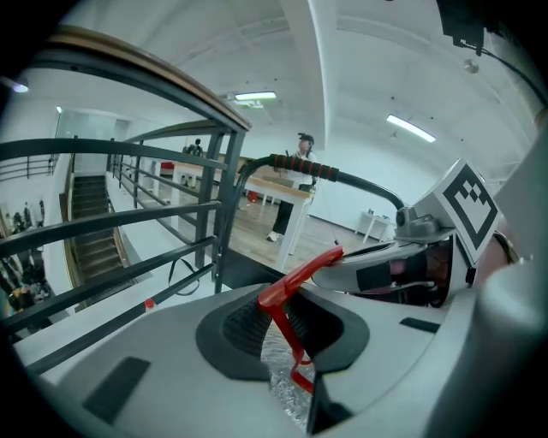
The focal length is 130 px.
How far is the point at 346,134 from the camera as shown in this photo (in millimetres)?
3378

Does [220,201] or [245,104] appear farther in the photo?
[245,104]

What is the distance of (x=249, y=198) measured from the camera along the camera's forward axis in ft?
12.525

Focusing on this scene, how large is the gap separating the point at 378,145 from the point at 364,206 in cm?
200.7

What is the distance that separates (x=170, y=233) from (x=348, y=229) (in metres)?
4.457

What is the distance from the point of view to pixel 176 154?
31.4 cm

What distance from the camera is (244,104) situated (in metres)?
3.039

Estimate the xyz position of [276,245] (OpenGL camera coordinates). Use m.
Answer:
(-0.024, -0.349, -1.705)

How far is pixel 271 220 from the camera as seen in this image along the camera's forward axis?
271.9 centimetres

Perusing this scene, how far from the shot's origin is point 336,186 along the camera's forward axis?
3873 mm

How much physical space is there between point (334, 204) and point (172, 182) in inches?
162.45

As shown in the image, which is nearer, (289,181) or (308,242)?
(289,181)

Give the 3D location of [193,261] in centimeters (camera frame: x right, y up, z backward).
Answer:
(-61.4, -30.8, -82.0)

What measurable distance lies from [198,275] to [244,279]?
360 mm

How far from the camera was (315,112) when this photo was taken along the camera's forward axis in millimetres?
1842

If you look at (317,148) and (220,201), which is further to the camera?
(317,148)

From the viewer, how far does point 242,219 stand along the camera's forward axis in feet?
7.557
